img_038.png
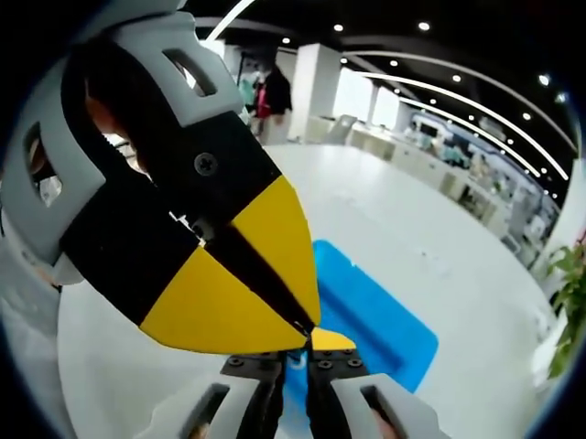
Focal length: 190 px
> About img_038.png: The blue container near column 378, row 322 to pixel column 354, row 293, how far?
4.2 cm
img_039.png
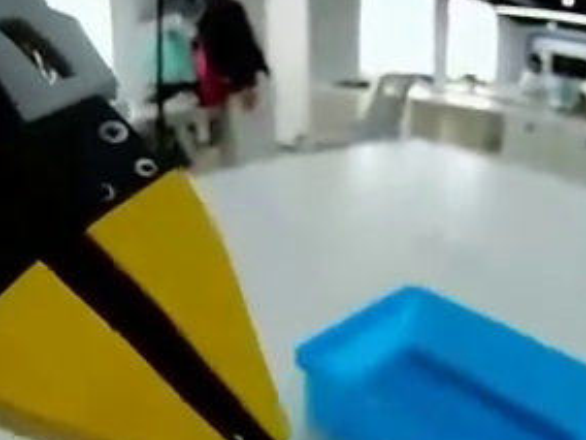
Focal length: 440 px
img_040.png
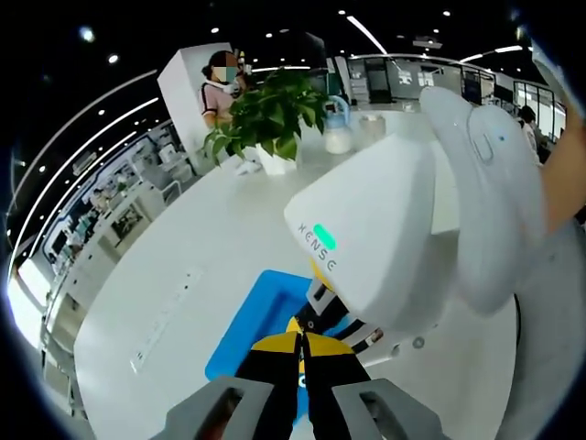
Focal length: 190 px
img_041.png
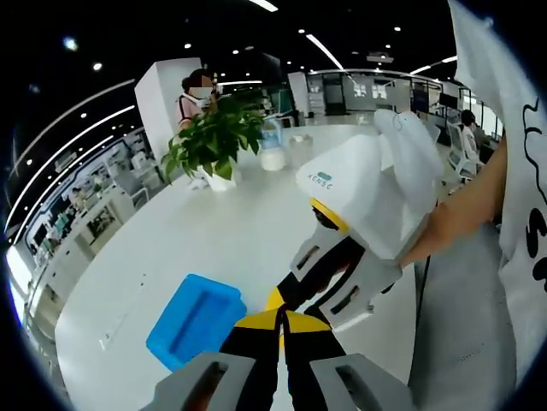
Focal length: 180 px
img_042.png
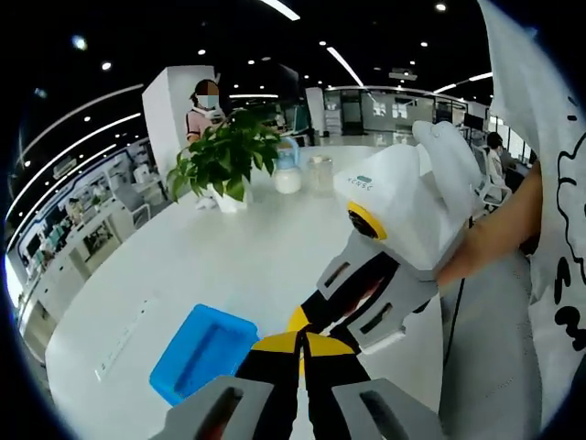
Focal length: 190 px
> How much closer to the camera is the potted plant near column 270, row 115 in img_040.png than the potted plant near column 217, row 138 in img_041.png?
8.2 cm
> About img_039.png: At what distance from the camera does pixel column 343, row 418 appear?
23.2 cm
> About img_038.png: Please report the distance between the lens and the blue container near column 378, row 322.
17.3 cm
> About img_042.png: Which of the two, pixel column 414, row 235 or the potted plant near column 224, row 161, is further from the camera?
the potted plant near column 224, row 161
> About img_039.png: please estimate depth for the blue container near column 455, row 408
26.0 cm
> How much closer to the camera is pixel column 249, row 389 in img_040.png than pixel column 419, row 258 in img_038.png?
25.2 cm
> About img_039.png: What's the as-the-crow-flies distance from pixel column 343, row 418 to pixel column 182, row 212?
20.4 cm
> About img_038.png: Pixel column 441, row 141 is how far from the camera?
295.7 cm
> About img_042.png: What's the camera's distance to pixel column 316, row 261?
40.4 cm
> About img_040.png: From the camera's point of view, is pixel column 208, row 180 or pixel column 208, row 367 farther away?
pixel column 208, row 180
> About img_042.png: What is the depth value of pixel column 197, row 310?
26.7 cm
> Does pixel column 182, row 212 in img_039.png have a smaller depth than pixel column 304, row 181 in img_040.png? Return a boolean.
true
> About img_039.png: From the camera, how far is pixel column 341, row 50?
353.6 cm
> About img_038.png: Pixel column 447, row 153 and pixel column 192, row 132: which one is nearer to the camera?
pixel column 192, row 132
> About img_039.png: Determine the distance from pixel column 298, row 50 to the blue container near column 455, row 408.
349.1 cm
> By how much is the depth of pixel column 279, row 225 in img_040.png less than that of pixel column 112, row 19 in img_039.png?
265.8 cm
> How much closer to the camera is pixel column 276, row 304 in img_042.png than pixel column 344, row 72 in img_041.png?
328.7 cm
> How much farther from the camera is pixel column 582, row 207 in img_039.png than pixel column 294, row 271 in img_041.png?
50.8 cm
